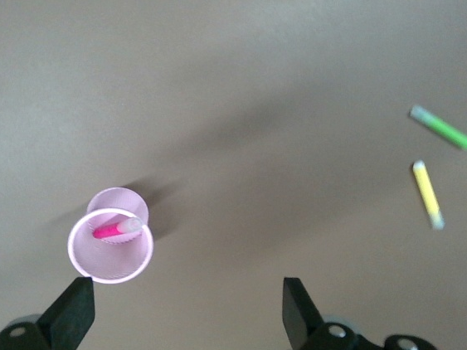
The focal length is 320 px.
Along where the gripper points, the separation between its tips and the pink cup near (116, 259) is 24.1 centimeters.
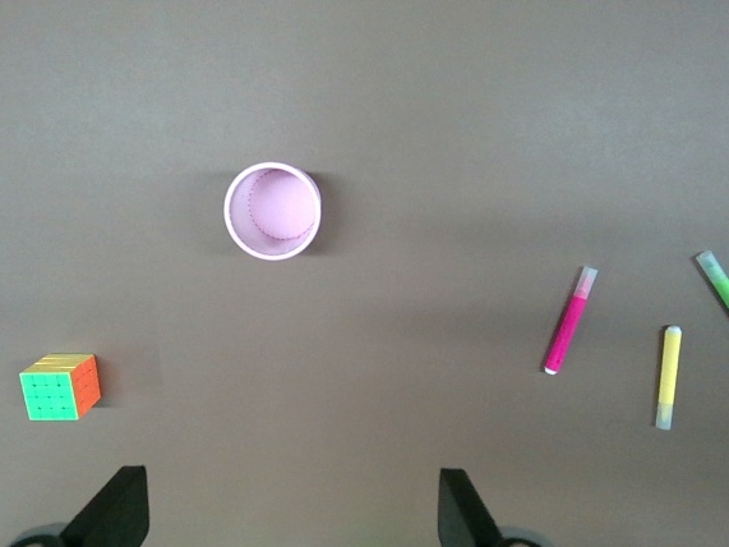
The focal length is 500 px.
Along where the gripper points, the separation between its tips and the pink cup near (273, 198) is 39.9 centimeters.
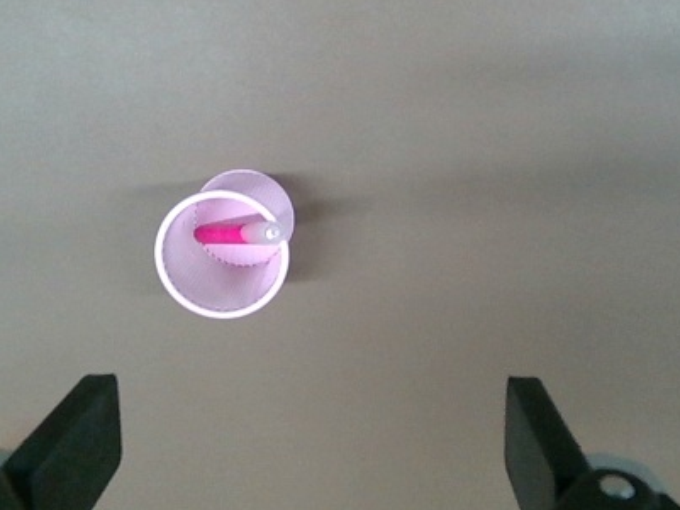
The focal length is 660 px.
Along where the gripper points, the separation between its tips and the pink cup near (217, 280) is 34.0 centimeters.
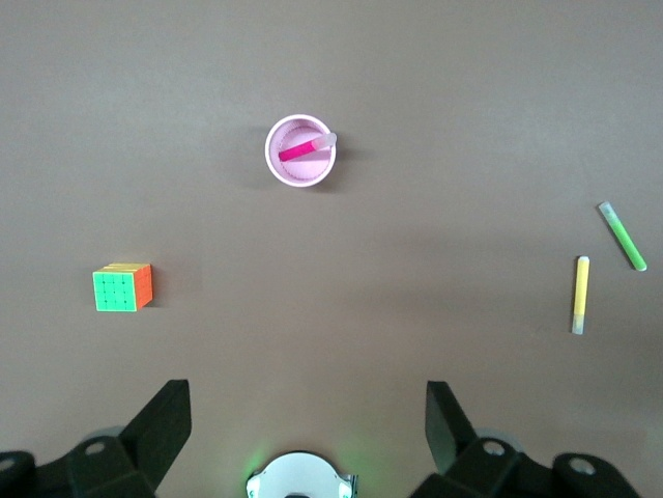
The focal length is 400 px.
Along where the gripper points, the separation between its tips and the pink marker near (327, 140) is 36.5 centimeters.
